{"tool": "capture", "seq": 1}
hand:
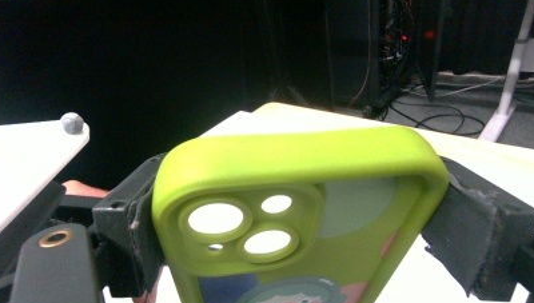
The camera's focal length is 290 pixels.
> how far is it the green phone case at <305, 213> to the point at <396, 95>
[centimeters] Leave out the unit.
202
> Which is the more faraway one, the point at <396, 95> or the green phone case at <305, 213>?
point at <396, 95>
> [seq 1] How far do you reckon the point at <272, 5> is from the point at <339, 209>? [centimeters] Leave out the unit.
154
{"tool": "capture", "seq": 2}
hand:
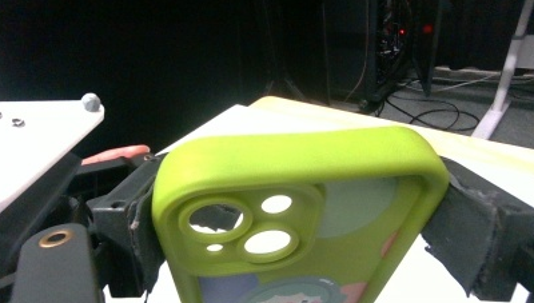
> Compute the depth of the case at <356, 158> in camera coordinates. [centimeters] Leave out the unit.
7
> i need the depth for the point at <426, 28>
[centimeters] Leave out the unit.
178
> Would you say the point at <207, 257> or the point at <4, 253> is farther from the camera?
point at <4, 253>
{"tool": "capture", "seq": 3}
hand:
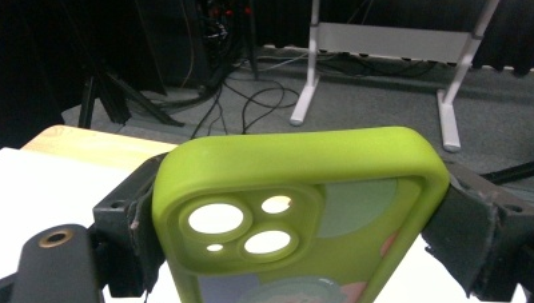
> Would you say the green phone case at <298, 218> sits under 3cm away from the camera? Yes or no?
No
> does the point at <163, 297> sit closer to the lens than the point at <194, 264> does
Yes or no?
No
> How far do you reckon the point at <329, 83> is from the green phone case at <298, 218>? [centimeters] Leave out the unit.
183
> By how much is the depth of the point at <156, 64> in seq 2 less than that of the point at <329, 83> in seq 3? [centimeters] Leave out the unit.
67
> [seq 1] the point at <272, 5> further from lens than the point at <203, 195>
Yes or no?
Yes
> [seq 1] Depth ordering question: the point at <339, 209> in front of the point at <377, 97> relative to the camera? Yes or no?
Yes
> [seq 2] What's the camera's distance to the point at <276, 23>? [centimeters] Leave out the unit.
148
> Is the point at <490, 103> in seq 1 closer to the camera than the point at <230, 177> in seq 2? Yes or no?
No
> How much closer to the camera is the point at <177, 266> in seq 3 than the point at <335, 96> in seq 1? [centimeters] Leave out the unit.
170
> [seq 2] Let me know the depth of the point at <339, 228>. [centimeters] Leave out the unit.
8
